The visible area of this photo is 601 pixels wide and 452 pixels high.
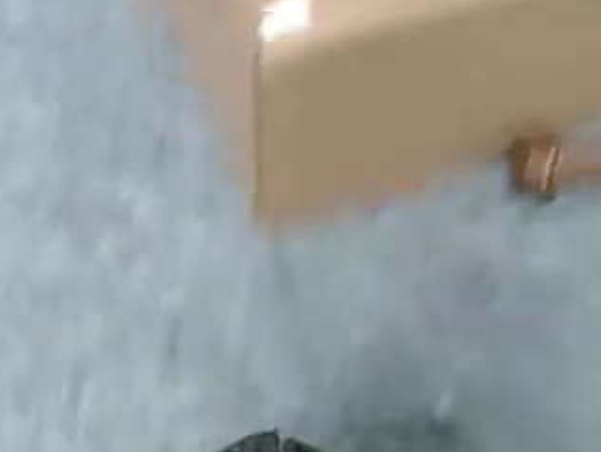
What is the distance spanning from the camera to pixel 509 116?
244 millimetres

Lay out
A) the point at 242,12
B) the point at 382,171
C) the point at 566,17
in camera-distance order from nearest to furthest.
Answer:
1. the point at 242,12
2. the point at 566,17
3. the point at 382,171

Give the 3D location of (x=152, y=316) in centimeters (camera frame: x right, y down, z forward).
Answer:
(-3.8, 2.3, 21.9)

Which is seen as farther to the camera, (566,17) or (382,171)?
(382,171)

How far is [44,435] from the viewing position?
0.201m

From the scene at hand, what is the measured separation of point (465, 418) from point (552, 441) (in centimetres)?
2.2

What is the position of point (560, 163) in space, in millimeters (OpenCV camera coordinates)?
(72, -17, 237)

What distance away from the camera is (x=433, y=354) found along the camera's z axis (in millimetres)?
217

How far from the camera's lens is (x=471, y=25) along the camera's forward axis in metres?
0.207

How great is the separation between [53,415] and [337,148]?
3.87 inches

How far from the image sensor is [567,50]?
0.228 metres

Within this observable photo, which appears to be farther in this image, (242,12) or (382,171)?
(382,171)

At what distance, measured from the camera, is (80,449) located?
0.654ft

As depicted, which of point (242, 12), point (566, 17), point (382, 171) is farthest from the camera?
point (382, 171)

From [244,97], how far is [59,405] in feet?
0.283

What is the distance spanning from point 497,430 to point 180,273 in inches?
3.60

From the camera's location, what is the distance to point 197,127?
25.4 centimetres

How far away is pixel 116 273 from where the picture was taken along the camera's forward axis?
22.6cm

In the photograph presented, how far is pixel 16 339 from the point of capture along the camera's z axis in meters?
0.215

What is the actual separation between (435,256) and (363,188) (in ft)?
0.096

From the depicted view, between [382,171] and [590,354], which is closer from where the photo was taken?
[590,354]

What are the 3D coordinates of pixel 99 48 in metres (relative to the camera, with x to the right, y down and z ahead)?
(-0.061, -0.053, 0.270)

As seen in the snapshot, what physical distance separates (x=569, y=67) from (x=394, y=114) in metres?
0.051
